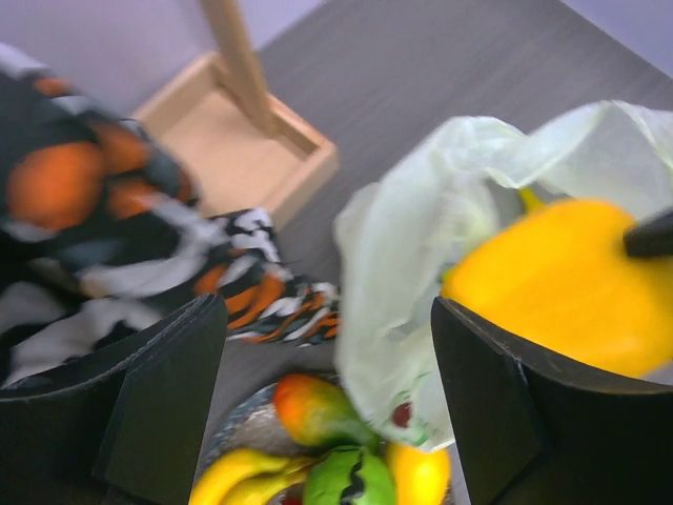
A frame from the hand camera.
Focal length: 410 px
After rotating the frame by 180°, which direction from the plated fruits seen at column 315, row 410, right or left, would you look to find the yellow fruit seen at column 557, row 278?
left
If a detector's box slid from the plated fruits seen at column 315, row 410 onto the yellow fruit seen at column 557, row 278 by mistake, did it slide right or left?
right
